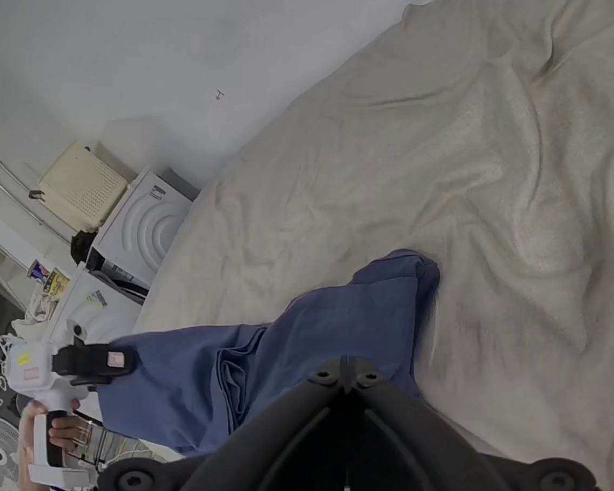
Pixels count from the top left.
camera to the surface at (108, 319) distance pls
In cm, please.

113.4 centimetres.

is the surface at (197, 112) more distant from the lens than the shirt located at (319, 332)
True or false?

True.

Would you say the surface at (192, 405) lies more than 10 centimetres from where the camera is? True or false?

True.

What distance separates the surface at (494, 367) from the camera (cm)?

15.7 centimetres.

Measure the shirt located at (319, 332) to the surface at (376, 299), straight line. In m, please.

0.048 metres.

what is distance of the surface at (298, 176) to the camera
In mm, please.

551 millimetres.

